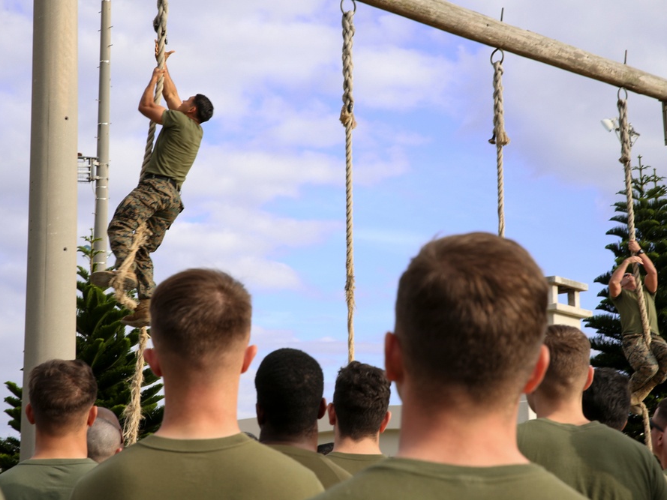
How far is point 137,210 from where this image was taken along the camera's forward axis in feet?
18.6

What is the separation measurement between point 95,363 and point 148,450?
51.9 feet

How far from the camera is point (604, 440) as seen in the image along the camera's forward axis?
3082 millimetres

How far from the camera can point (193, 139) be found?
231 inches

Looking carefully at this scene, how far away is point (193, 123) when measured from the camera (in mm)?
5883

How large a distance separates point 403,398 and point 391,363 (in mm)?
59

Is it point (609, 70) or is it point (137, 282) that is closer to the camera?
point (137, 282)

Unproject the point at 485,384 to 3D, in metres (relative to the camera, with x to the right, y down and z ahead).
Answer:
(0.23, 0.21, 1.48)

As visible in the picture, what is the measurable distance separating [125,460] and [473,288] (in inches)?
42.2

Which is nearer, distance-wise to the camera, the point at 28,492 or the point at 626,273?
the point at 28,492

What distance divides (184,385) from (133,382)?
3.92m

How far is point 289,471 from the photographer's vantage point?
7.31ft

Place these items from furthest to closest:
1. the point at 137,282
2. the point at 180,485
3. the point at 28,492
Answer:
the point at 137,282 > the point at 28,492 > the point at 180,485

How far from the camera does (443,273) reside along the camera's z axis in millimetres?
1478

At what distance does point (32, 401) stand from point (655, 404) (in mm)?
23258

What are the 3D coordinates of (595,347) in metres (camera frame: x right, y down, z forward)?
(7.46, 2.78, 27.20)

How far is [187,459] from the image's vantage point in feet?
7.13

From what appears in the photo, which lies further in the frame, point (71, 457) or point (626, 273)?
point (626, 273)

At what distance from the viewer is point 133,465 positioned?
2.16 meters

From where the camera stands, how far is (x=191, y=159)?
5.93 m

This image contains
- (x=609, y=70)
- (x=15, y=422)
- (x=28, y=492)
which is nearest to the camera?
(x=28, y=492)

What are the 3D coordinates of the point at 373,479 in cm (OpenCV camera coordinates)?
(6, 34, 142)

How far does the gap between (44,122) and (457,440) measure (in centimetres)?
434
